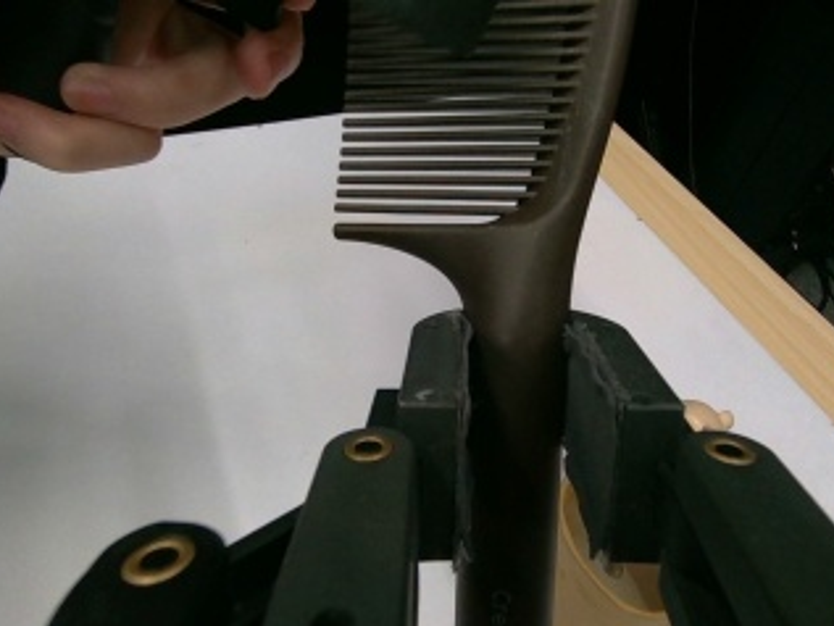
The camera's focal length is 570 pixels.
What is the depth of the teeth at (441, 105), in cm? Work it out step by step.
True size: about 3.3 cm
Opposite edges: (345, 103), (563, 108)
Size in pixels = sqrt((563 - 345)^2 + (108 - 103)^2) = 218 px
Depth = focal length * true size / size in pixels = 570 * 3.3 / 218 = 8.6 cm
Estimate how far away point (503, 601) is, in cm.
8.7
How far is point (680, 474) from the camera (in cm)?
6.6
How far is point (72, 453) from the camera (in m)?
0.281
